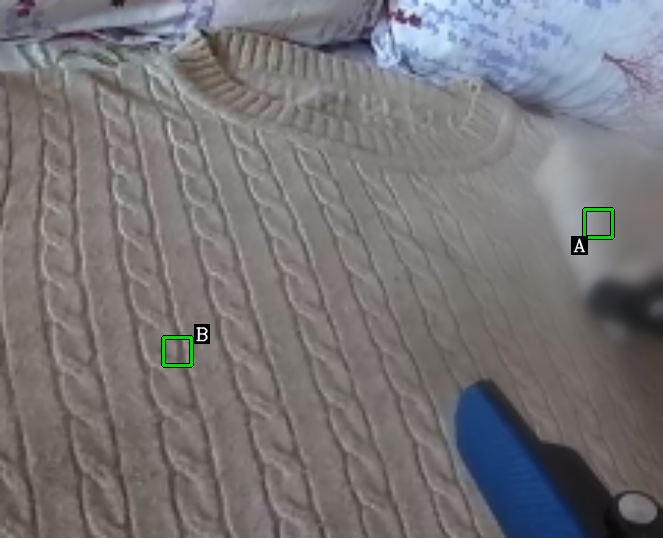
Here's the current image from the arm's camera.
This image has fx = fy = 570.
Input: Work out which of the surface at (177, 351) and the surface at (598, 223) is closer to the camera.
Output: The surface at (177, 351).
